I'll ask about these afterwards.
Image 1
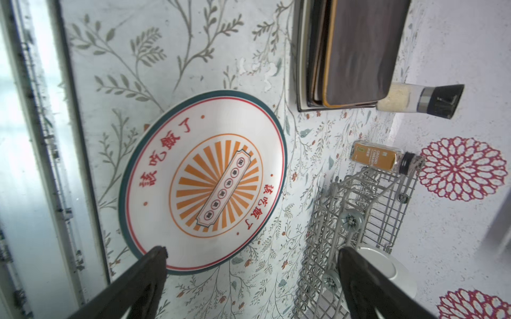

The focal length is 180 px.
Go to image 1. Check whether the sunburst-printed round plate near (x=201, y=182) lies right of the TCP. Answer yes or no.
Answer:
No.
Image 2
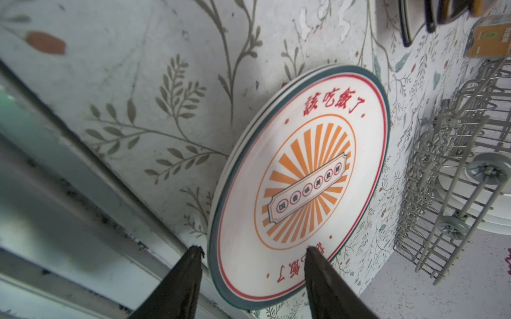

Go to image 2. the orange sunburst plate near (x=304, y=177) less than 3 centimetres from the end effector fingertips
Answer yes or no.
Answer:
No.
